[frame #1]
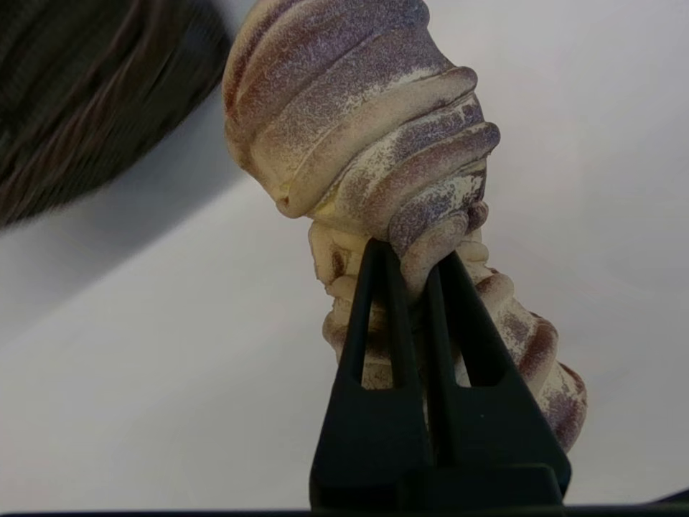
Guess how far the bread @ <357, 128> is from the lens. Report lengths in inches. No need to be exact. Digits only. 4
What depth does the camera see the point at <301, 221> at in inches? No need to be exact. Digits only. 10
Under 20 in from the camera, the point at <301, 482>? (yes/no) Yes.
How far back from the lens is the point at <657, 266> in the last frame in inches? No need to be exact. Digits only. 9
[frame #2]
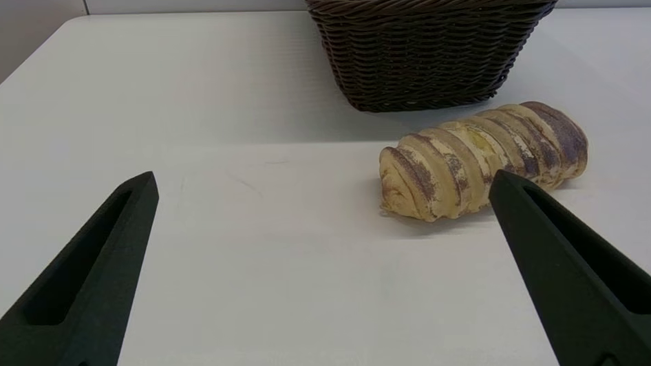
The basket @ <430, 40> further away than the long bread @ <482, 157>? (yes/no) Yes.
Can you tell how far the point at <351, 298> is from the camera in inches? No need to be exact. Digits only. 9
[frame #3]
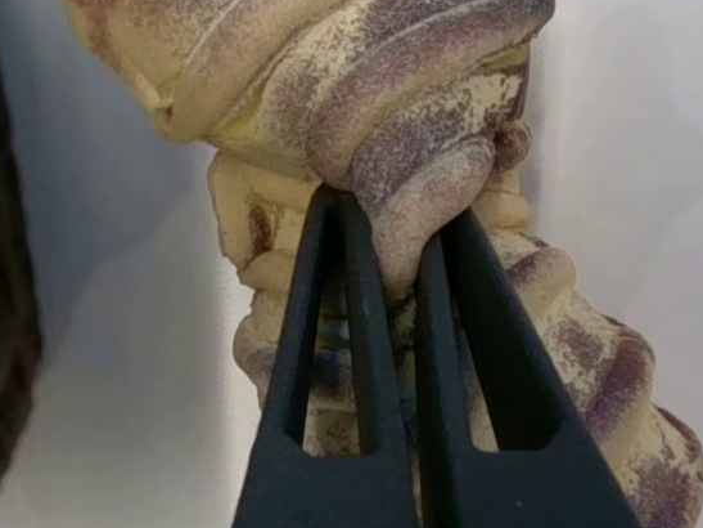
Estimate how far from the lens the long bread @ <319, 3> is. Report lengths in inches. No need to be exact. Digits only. 4
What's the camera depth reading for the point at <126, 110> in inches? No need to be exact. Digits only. 7
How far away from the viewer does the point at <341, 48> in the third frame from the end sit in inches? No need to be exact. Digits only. 4
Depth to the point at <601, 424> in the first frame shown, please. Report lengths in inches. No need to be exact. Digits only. 9
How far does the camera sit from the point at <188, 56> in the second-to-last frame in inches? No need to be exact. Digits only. 19
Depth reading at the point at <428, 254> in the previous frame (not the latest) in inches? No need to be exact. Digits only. 11
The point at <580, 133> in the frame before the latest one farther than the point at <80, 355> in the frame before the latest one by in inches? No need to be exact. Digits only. 10
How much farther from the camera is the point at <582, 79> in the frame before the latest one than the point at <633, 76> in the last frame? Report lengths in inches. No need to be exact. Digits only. 12
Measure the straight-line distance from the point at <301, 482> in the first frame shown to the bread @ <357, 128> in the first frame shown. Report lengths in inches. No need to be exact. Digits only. 10
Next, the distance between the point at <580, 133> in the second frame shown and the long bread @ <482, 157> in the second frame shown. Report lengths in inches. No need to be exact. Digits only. 3
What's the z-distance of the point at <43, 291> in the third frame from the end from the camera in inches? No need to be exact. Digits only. 12
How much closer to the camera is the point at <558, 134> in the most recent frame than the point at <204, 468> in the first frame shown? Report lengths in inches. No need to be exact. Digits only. 5
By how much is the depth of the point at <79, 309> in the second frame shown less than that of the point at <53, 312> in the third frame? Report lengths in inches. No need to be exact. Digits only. 5
